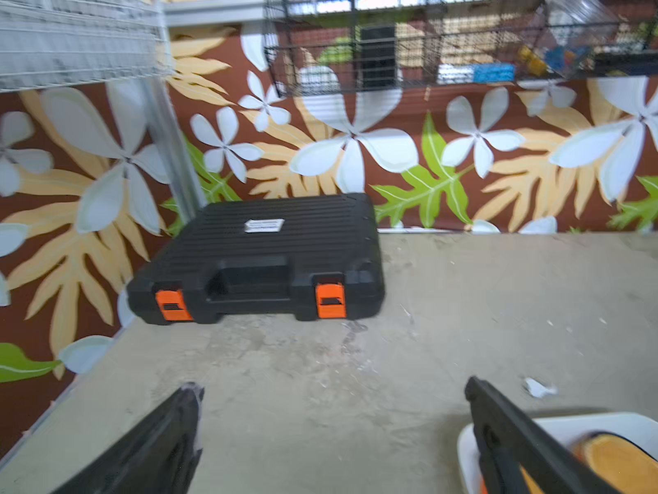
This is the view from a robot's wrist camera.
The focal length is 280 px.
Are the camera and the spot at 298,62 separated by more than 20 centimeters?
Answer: yes
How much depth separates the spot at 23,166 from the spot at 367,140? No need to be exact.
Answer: My estimate is 18 centimeters.
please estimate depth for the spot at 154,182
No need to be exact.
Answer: It's 56 centimeters away.
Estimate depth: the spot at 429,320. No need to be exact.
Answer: I'd estimate 40 centimeters.
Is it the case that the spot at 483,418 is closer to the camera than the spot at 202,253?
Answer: yes
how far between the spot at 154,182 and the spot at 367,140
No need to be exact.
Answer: Around 43 centimeters.
